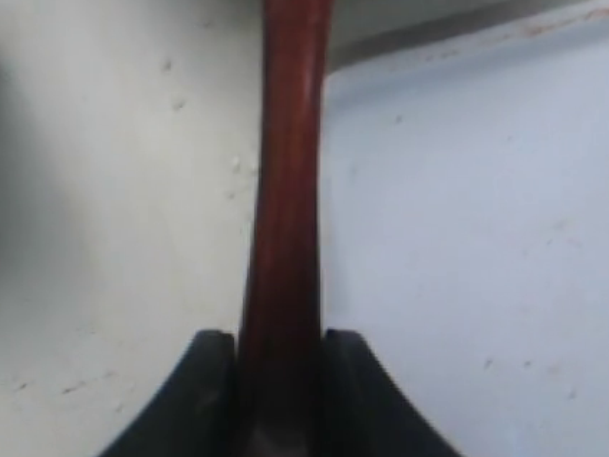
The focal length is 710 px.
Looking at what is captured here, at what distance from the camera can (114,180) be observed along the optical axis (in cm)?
20.2

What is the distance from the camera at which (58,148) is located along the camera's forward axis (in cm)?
19.4

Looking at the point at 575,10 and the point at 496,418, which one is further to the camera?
the point at 496,418

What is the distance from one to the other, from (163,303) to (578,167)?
5.57 inches

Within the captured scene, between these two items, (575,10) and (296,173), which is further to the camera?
(575,10)

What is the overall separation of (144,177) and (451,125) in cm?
9.4

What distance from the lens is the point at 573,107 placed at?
0.223m

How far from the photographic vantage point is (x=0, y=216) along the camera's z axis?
200mm

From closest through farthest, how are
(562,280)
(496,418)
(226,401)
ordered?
(226,401) < (562,280) < (496,418)

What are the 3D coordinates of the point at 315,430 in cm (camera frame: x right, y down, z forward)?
(0.2, 3.1, 11.2)

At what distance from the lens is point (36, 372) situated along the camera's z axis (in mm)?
228

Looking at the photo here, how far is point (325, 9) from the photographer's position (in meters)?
0.095

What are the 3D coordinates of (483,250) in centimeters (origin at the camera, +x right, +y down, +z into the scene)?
(6.0, 0.7, 24.2)

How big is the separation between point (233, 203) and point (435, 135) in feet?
0.214

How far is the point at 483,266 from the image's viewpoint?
245 mm

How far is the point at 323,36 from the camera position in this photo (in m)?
0.096

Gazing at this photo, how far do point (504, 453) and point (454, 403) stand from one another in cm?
3.9

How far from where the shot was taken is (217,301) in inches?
9.05

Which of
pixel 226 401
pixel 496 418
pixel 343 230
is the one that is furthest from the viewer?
pixel 496 418

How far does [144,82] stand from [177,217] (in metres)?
0.043

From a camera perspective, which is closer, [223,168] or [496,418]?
[223,168]

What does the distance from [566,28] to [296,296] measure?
0.140 m

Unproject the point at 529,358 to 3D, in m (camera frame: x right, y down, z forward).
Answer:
(0.084, 0.048, 0.271)
